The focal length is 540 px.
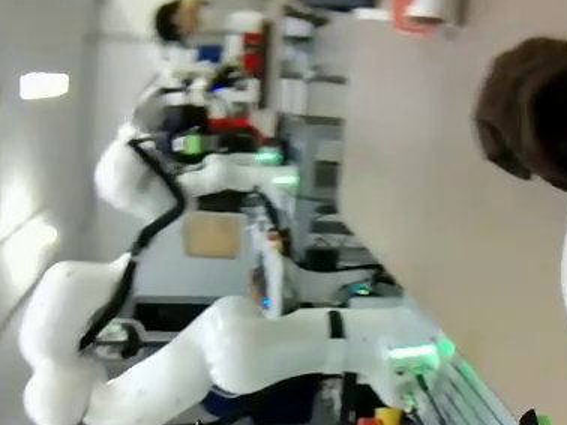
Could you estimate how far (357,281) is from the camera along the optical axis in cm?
253.2

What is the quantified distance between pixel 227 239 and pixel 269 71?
130.7 cm

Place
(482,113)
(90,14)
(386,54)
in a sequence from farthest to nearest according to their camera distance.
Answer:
(90,14), (386,54), (482,113)

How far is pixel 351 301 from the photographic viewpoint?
243.6 cm

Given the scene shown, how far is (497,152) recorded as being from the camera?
0.411m

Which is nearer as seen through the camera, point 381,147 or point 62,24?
point 381,147

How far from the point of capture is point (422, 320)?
903mm

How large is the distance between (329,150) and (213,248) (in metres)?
1.282

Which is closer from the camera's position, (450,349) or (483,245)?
(483,245)

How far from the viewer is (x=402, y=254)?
2.315ft

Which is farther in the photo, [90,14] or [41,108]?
[90,14]

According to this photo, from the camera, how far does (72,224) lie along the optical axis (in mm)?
4938

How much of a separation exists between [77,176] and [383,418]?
4.652m

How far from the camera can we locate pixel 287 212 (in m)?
2.411

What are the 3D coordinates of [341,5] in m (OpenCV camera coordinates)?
(0.061, -0.240, 0.601)

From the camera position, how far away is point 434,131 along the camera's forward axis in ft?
2.034

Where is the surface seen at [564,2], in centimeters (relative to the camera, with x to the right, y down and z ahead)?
(21.0, -16.8, 36.3)

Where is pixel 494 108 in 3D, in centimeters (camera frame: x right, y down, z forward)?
(15.4, -7.9, 38.2)

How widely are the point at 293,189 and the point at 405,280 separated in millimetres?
1617

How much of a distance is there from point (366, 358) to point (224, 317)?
0.246 meters

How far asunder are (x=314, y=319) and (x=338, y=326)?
41 mm

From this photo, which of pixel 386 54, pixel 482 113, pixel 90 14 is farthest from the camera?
pixel 90 14

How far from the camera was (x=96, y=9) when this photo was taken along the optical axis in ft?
16.036
